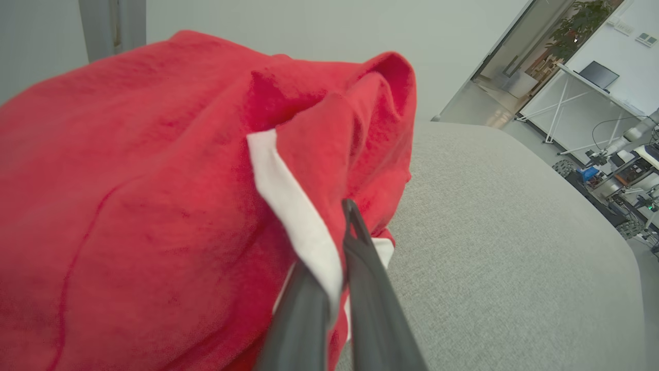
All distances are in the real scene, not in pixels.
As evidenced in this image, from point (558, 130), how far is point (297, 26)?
10.702 feet

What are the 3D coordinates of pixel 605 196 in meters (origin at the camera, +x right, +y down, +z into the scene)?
(1.713, -0.057, 1.472)

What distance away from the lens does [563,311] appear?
0.791 ft

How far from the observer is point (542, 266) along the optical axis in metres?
0.280

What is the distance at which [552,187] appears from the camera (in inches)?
20.50

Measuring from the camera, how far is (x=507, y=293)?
22.4 centimetres

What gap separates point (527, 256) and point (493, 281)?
93 millimetres

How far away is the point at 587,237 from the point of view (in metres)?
0.407

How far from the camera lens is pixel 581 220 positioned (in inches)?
17.85

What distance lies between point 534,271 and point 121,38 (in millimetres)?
664

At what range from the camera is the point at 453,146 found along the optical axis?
0.462 meters

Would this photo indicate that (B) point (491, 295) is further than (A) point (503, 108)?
No

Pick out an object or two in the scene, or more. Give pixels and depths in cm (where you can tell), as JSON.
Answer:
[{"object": "seat", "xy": [515, 257], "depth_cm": 27.1}, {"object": "red garment", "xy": [154, 181]}]

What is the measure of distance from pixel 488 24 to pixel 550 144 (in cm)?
271.3

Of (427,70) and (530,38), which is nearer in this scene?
(427,70)

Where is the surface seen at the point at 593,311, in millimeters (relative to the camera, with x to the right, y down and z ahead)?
(294, 119, 263)

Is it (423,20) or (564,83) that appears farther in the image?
(564,83)

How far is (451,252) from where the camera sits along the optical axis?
23.6 centimetres
